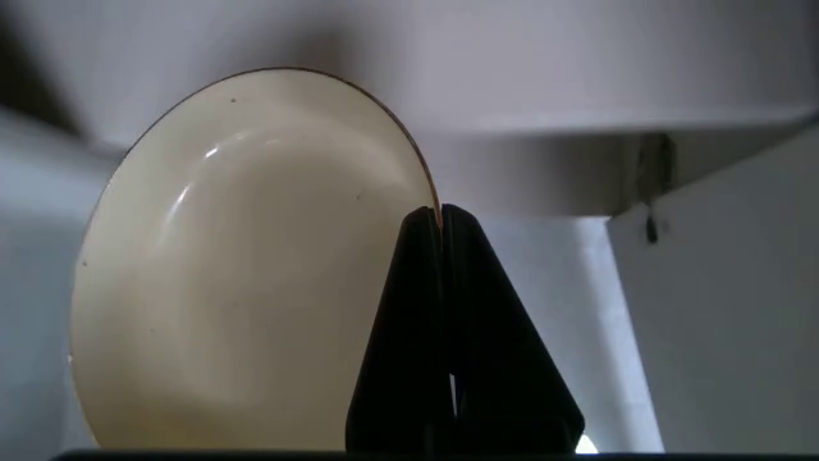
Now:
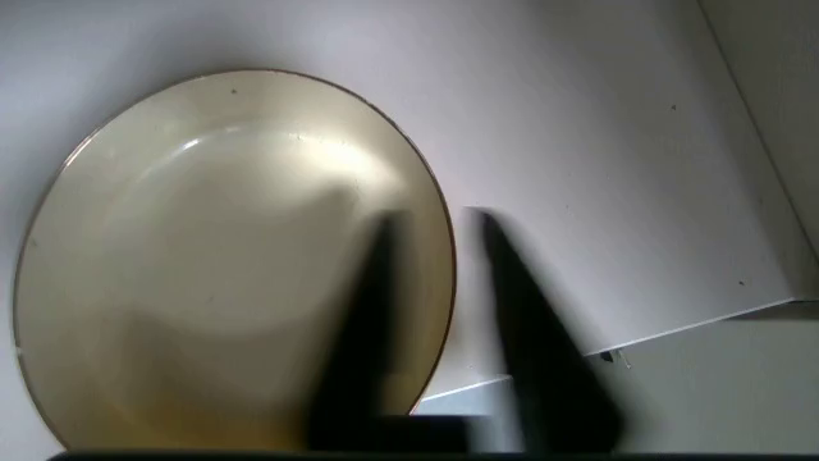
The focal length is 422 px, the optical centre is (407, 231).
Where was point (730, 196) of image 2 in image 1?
[795, 35]
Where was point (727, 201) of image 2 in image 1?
[791, 39]
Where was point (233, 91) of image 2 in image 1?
moved
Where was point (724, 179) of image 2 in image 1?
[796, 21]
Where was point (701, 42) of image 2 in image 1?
out of view
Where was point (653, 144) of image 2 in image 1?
out of view
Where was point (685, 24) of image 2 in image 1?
out of view
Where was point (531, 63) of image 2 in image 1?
out of view
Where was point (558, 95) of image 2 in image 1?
out of view
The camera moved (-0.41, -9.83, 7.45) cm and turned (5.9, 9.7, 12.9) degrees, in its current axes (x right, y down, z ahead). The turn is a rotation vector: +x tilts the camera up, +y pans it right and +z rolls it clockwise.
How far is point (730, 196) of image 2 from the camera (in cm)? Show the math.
In image 1: (795, 35)
Lens distortion: small
Without the rotation = (795, 35) rotated by (-5.9, -9.7, -12.9) degrees = (629, 43)
Parallax in y = 43 - 196 = -153 px
Pixels from centre = 43 - 231 = -188 px
Depth = (focal length × move down - pixels from centre × move ahead) / parallax = (422 × (-9.83) - (-188) × 7.45) / (-153) = (-4148.26 - (-1400.6)) / (-153) = -2747.66 / (-153) = 18.0 cm
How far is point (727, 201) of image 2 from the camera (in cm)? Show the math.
In image 1: (791, 39)
Lens distortion: small
Without the rotation = (791, 39) rotated by (-5.9, -9.7, -12.9) degrees = (627, 47)
Parallax in y = 47 - 201 = -154 px
Pixels from centre = 47 - 231 = -184 px
Depth = (focal length × move down - pixels from centre × move ahead) / parallax = (422 × (-9.83) - (-184) × 7.45) / (-154) = (-4148.26 - (-1370.8)) / (-154) = -2777.46 / (-154) = 18.0 cm
